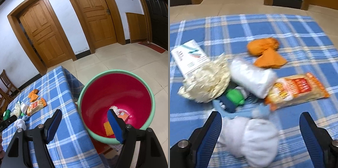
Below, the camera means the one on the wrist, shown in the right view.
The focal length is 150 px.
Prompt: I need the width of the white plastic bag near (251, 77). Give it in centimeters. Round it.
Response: 3

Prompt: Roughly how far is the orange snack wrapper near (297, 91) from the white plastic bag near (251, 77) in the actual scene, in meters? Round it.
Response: 0.06

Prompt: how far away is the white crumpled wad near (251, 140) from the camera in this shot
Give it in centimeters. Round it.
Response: 13

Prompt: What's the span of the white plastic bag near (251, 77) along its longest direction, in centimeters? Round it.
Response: 6

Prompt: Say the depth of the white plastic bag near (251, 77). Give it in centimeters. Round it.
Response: 18

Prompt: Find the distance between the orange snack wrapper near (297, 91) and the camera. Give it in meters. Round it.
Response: 0.20

